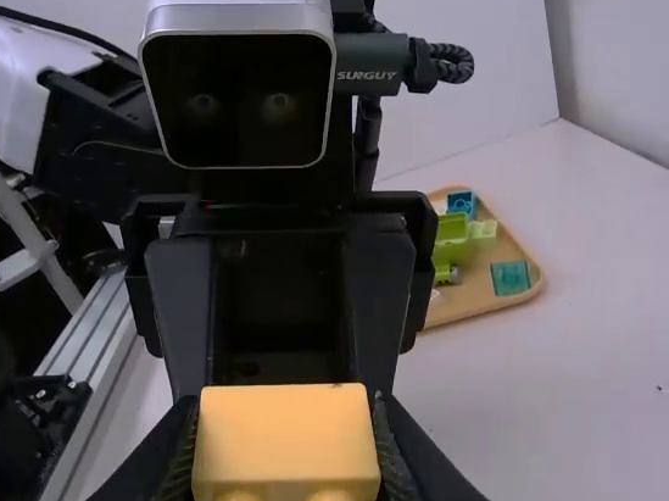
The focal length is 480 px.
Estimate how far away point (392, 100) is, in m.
0.75
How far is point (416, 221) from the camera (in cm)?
15.8
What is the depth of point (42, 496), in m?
0.41
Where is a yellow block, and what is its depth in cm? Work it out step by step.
Location: (285, 452)
Endpoints: (195, 457), (375, 457)
Apparent span = 375 - 195 = 180 px
True span ≈ 3.1 cm
Distance = focal length × true span / apparent span = 480 × 3.1 / 180 = 8.3 cm
